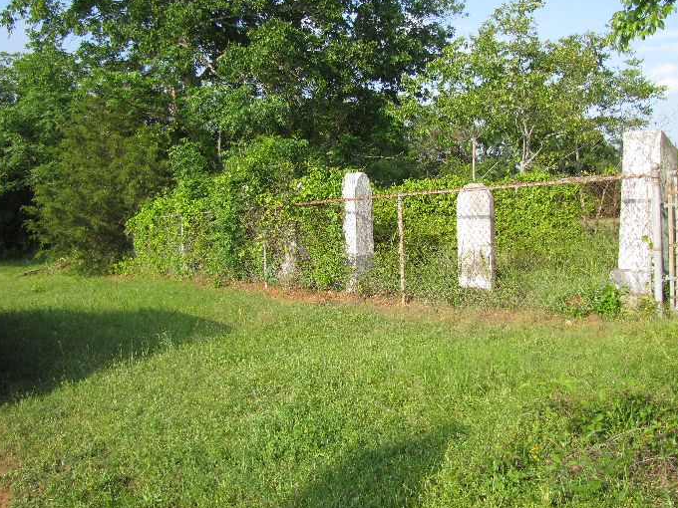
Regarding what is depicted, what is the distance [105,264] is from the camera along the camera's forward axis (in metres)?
15.7

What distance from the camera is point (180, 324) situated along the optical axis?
26.2 feet

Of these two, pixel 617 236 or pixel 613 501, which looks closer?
pixel 613 501

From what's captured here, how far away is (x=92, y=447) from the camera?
4284 mm

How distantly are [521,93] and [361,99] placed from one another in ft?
19.0

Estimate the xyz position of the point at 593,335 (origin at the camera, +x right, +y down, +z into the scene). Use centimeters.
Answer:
(265, 84, 610)

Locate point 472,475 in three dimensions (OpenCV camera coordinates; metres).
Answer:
(0.74, 1.24, 3.30)

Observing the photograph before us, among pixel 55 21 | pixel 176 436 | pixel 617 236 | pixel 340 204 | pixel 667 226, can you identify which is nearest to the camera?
pixel 176 436

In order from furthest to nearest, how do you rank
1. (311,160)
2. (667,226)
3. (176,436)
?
(311,160) > (667,226) > (176,436)

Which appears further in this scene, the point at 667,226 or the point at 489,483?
the point at 667,226

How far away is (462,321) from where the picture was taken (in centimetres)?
727

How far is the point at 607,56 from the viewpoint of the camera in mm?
18213

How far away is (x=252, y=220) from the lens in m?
11.2

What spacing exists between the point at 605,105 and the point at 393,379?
53.7 feet

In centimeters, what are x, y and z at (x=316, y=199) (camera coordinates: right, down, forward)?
(-40, -96, 1029)

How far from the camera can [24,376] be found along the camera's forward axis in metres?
6.21

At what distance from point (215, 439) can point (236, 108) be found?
1258 cm

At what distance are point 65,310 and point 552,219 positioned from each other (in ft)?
26.8

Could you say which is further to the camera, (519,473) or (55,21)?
(55,21)

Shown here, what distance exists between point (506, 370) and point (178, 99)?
14546 mm

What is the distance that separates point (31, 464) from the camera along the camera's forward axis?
4.14m

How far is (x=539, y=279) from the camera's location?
780 cm

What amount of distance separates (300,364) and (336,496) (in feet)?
8.06
